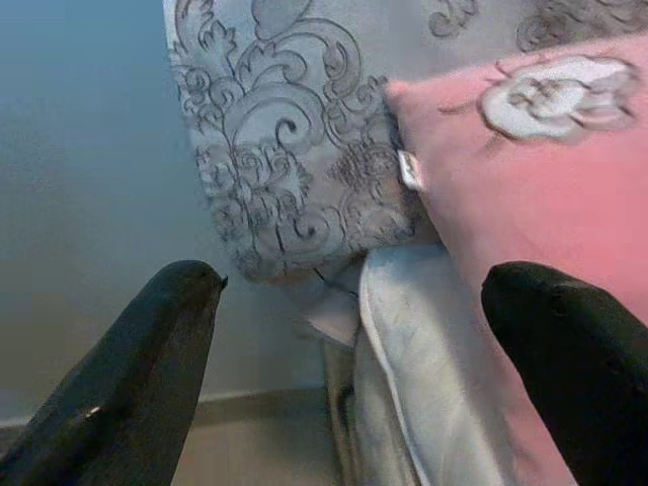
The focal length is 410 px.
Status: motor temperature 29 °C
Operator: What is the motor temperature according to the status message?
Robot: The motor temperature is 29 °C.
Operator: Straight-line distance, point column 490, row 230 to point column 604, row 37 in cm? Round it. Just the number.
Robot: 25
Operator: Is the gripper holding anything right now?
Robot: No, the gripper is open and doesn't appear to be holding anything.
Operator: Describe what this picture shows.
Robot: Two dark gripper fingers are in front of a pink cushion with a white decoration, next to grey fabric with a swirling floral pattern, some pale fabric and a plain bluish wall.
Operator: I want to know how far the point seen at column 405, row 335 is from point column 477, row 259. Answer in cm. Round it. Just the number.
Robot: 13
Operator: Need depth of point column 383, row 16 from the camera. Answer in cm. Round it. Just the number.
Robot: 34
